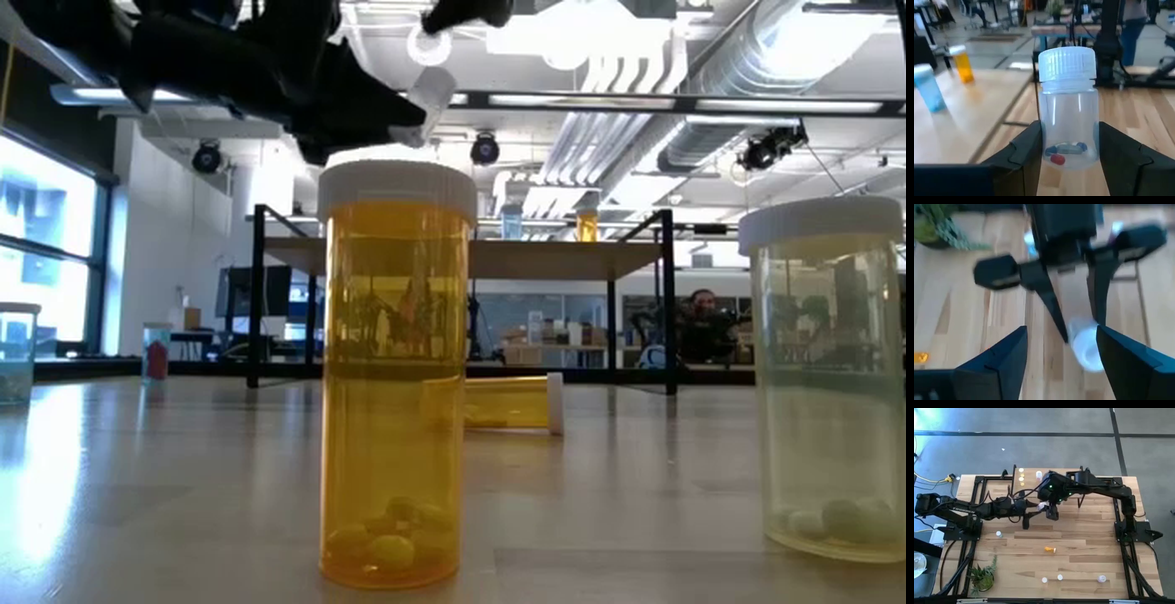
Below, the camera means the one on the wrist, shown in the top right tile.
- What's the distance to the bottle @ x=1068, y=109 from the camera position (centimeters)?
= 9.1
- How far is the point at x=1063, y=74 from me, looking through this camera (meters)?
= 0.091
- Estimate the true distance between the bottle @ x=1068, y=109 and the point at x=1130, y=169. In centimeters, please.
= 4.0
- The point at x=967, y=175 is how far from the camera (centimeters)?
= 3.5
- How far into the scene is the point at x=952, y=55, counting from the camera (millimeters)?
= 312
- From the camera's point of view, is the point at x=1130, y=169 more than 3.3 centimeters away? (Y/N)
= Y.
